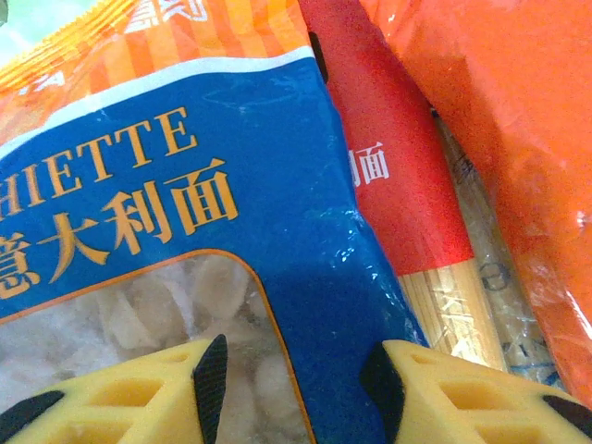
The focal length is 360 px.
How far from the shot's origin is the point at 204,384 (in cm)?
8.1

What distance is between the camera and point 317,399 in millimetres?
90

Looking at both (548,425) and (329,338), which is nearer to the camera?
(548,425)

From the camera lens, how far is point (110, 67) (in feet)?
0.327

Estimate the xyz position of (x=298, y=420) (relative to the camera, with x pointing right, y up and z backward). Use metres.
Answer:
(0.001, -0.050, -0.091)

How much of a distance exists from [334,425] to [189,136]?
8.2 centimetres

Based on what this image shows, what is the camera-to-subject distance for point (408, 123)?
113mm

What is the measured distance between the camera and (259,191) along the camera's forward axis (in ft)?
0.306

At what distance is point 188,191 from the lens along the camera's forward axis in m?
0.093

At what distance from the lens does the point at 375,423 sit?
0.290ft

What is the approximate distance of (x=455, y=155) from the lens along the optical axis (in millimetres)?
122

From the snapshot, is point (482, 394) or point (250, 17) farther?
point (250, 17)

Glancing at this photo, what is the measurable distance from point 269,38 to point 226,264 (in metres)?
0.066

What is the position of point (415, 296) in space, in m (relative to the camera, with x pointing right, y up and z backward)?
(0.036, -0.023, -0.110)

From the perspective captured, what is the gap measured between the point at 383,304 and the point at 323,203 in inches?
1.15

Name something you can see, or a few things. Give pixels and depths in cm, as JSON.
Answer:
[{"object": "blue bag", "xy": [231, 231], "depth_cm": 9.2}, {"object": "red spaghetti pack", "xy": [398, 185], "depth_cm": 11.1}]

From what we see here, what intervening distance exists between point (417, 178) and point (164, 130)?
7.5 centimetres
